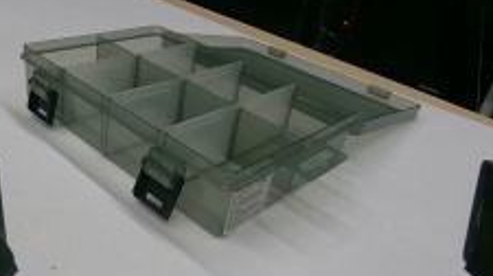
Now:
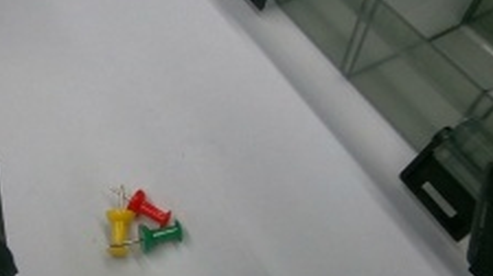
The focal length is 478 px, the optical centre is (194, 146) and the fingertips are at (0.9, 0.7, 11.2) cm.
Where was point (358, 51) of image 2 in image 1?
[107, 135]
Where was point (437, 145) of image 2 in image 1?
[144, 166]
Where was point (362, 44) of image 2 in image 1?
[107, 129]
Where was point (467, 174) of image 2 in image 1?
[161, 175]
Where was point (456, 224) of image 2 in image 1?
[164, 210]
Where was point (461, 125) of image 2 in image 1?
[152, 149]
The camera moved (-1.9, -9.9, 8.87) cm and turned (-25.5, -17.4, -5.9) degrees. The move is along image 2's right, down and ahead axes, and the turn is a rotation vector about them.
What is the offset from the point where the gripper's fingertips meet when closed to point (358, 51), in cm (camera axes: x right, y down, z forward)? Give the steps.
Same point in image 1: (107, 135)
Lens distortion: small
With the camera's turn undone = (107, 135) rotated by (25.5, 17.4, 5.9) degrees = (268, -98)
Disparity in y = -98 − 51 = -149 px
Pixels from centre = -98 − 146 = -244 px
Depth = (focal length × move down − pixels from centre × move ahead) ÷ disparity = (478 × (-9.9) − (-244) × 8.87) ÷ (-149) = (-4732.2 − (-2164.28)) ÷ (-149) = -2567.92 ÷ (-149) = 17.2 cm
Right of the camera = (x − centre x) × depth ÷ focal length = (358 − 194) × 17.2 ÷ 478 = 5.9 cm
Down from the camera = (y − centre y) × depth ÷ focal length = (51 − 146) × 17.2 ÷ 478 = -3.4 cm
From the fingertips = (right, down, depth) − fingertips = (5.9, -3.4, 17.2) − (0.9, 0.7, 11.2) = (5.0, -4.1, 6.0) cm
If I closed now, would that point be between the fingertips? no
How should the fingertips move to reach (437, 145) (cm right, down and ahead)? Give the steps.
Same point in image 1: (144, 166)
Lens distortion: small
With the camera's turn undone = (144, 166) rotated by (25.5, 17.4, 5.9) degrees = (305, -59)
Disparity in y = -59 − 145 = -204 px
Pixels from centre = -59 − 146 = -205 px
Depth = (focal length × move down − pixels from centre × move ahead) ÷ disparity = (478 × (-9.9) − (-205) × 8.87) ÷ (-204) = (-4732.2 − (-1818.35)) ÷ (-204) = -2913.85 ÷ (-204) = 14.3 cm
Right of the camera = (x − centre x) × depth ÷ focal length = (437 − 194) × 14.3 ÷ 478 = 7.3 cm
Down from the camera = (y − centre y) × depth ÷ focal length = (145 − 146) × 14.3 ÷ 478 = 0.0 cm
From the fingertips = (right, down, depth) − fingertips = (7.3, 0.0, 14.3) − (0.9, 0.7, 11.2) = (6.4, -0.7, 3.1) cm
If I closed now, would that point be between the fingertips? no
